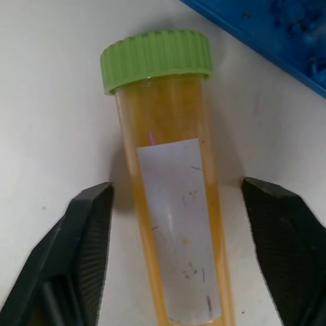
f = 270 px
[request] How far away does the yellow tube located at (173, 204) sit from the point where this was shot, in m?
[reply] Its depth is about 0.085m.
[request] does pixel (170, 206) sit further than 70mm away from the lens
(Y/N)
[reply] Y.
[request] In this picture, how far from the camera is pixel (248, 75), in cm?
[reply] Roughly 9.9cm.
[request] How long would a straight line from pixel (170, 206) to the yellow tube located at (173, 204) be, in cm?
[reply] About 0.1cm apart.
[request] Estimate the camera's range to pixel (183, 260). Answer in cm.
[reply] Approximately 8.9cm.
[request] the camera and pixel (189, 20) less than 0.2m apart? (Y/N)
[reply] Y.
